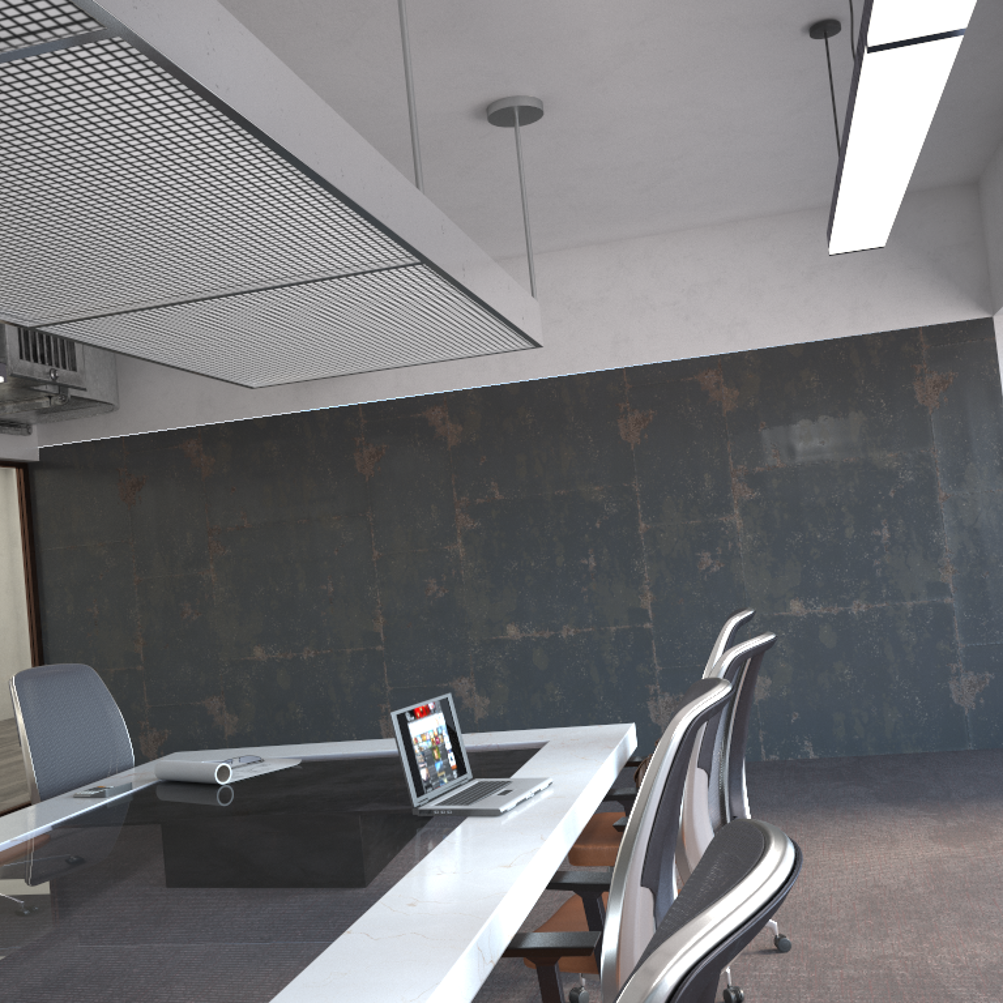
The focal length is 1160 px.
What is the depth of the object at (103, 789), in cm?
394.0
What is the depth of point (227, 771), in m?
4.095
